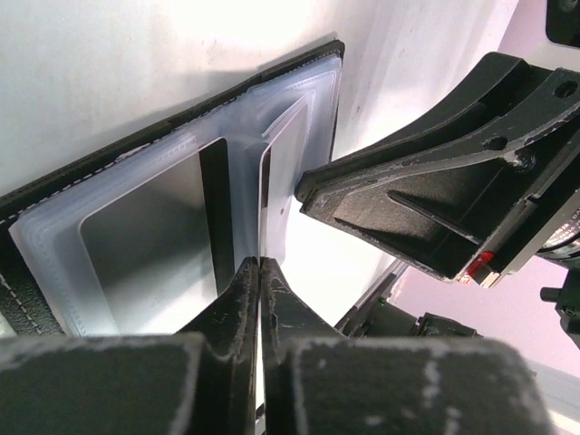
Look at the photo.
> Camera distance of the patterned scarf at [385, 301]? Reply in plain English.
I don't see a patterned scarf.
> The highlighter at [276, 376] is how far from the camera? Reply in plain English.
I can't tell, because I don't see any highlighter.
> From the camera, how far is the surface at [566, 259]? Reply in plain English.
It's about 0.223 meters away.
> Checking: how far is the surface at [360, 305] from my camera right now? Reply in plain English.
Close to 0.524 meters.
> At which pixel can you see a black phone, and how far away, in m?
The camera can't see the black phone from here.
